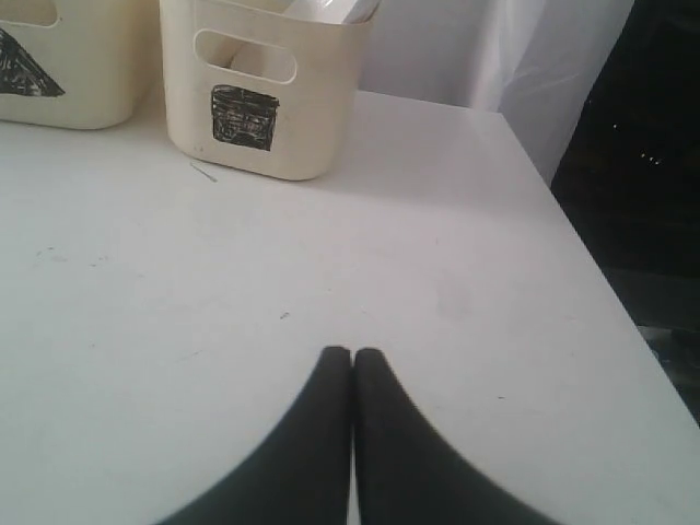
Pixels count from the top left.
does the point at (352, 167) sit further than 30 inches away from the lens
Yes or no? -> No.
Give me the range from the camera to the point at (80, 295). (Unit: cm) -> The point at (80, 295) sits about 34.4 centimeters away.
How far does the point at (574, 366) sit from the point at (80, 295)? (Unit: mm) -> Just about 330 millimeters.
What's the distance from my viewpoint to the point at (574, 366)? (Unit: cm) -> It's about 37.3 centimeters away.
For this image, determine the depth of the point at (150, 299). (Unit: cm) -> Approximately 35.2 centimeters.
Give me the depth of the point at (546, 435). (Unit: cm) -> I'd estimate 32.1 centimeters.
